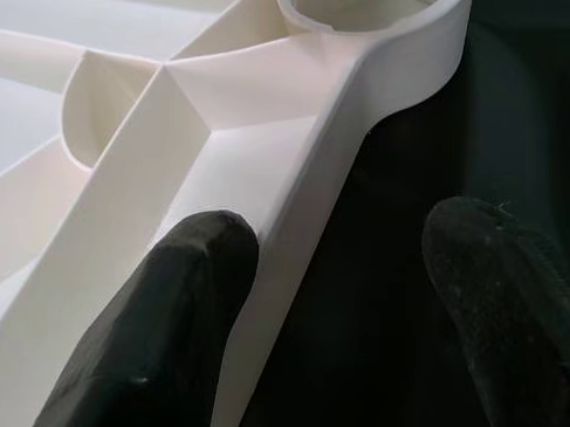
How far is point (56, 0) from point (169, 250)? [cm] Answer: 19.0 cm
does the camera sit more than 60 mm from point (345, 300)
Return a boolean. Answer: True
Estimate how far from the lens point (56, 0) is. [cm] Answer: 21.2 cm
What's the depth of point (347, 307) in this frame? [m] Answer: 0.119 m
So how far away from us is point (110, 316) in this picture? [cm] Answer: 6.5 cm
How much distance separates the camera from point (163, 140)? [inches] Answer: 5.7 in
